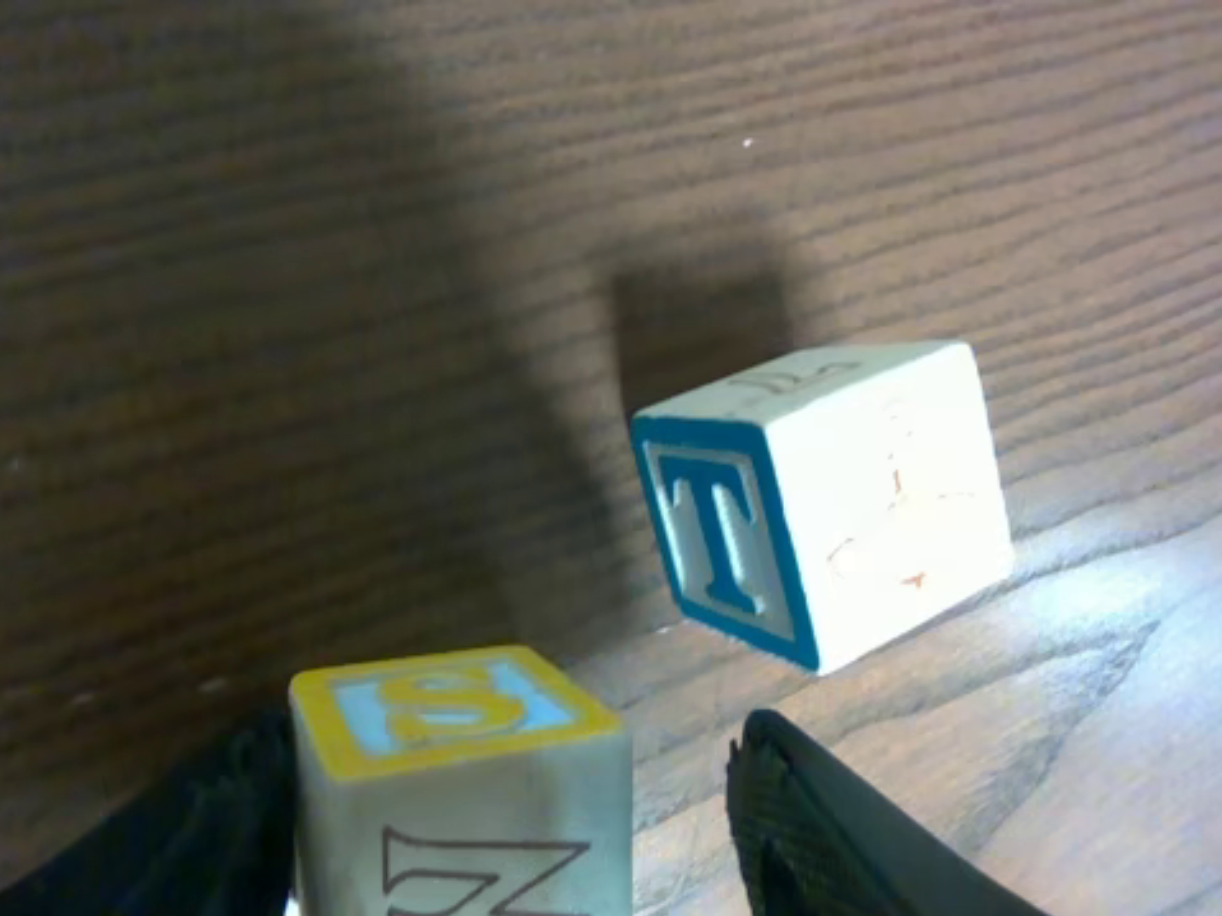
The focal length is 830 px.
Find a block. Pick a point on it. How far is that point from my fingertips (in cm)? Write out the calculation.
Where the fingertips would meet: at (506, 753), depth ≈ 9.5 cm
Block: at (817, 460), depth ≈ 9.0 cm
Ahead = object depth − fingertip depth = 9.0 − 9.5 = -0.5 cm
Right of the fingertips ≈ 3.4 cm
Down from the fingertips ≈ -3.4 cm
Total distance = √(ahead² + right² + down²) = √((-0.5)² + 3.4² + (-3.4)²) = 4.8 cm
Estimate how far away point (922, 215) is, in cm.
13.2
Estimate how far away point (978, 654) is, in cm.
14.2
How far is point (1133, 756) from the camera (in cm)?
16.0
